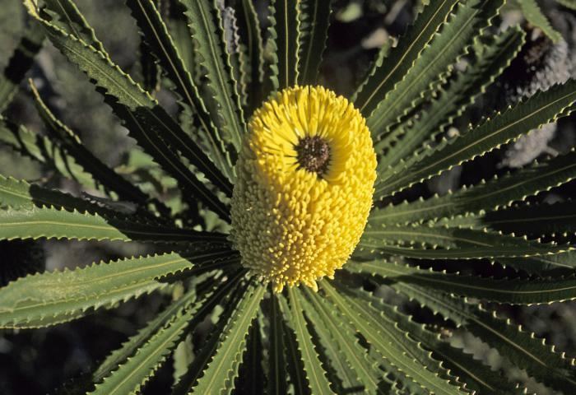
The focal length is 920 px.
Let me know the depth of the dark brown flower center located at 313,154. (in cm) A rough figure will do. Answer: 40 cm
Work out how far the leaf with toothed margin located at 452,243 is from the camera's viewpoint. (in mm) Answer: 481 mm
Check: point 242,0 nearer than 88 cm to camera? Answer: Yes
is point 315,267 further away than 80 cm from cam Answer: No
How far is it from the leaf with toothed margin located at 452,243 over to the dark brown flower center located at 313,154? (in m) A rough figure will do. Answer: 0.12 m
